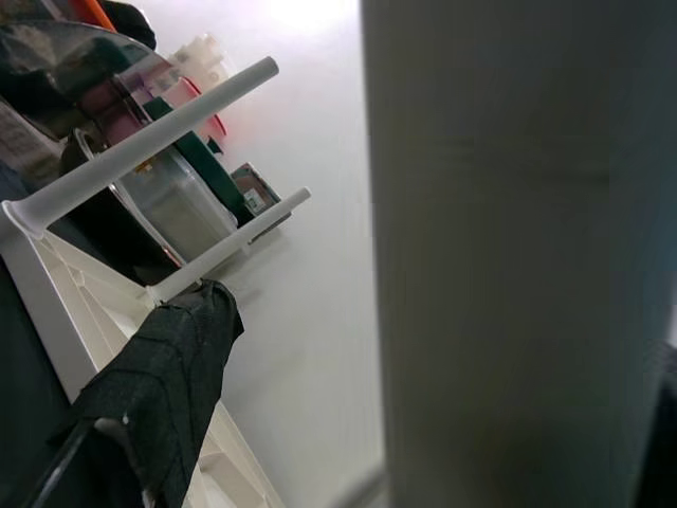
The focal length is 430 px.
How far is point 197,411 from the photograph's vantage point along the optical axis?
77 mm

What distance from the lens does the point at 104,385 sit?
0.205 ft

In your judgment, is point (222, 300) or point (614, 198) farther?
point (222, 300)

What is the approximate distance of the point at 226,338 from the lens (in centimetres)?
9.4

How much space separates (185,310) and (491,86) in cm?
6.4

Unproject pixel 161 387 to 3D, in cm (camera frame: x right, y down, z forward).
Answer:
(-2.7, 2.0, 6.5)

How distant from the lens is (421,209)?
5.8 centimetres

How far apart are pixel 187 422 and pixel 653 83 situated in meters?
0.080

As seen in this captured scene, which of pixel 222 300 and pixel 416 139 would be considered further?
pixel 222 300

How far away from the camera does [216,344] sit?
0.287 ft

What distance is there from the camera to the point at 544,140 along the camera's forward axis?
0.163 ft

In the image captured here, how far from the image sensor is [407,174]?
0.057 m

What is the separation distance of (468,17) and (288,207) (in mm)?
850

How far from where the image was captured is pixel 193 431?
0.075m

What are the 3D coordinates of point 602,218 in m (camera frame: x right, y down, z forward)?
(0.031, -0.005, 0.050)

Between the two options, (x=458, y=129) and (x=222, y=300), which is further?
(x=222, y=300)

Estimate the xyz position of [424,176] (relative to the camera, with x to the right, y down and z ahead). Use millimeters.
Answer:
(11, -11, 57)

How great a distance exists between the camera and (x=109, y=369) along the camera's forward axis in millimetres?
66

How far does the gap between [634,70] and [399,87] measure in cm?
2.6
